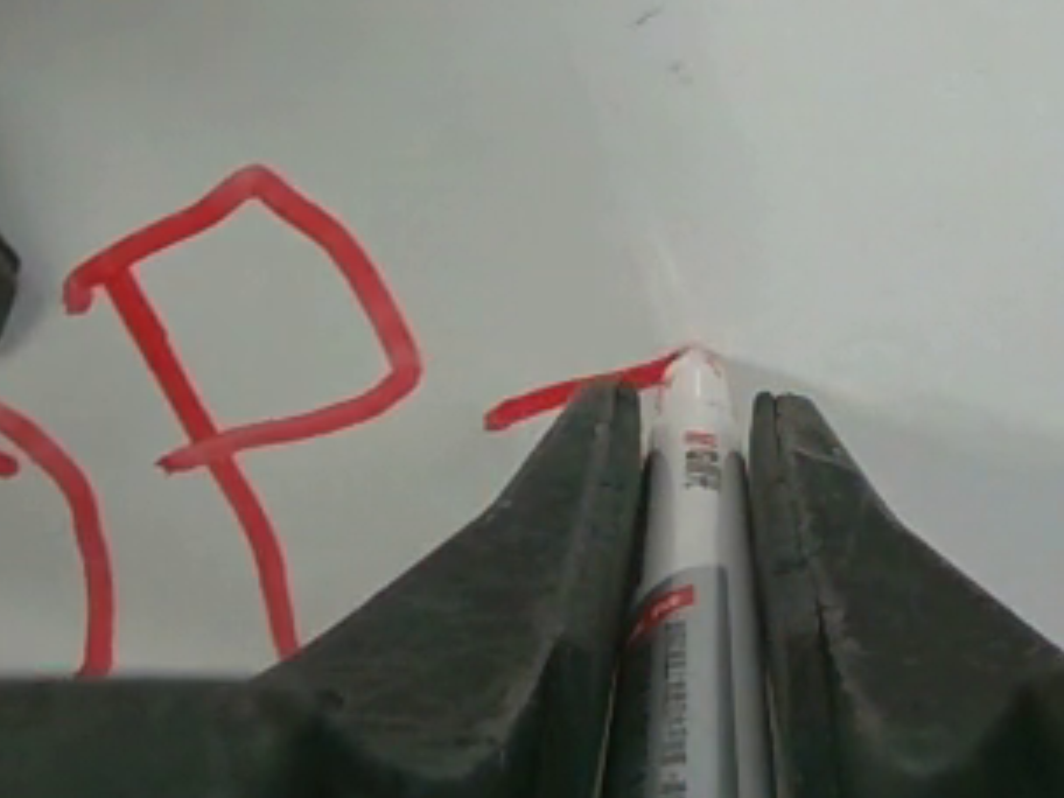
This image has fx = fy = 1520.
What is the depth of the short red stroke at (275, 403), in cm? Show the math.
Real size ≈ 3.3 cm
Edges: (170, 467), (405, 326)
Size in pixels = √((405 − 170)² + (467 − 326)²) = 274 px
Distance = focal length × real size ÷ size in pixels = 1520 × 3.3 ÷ 274 = 18.3 cm
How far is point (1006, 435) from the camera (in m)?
0.185
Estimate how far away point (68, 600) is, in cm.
18.1
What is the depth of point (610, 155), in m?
0.169
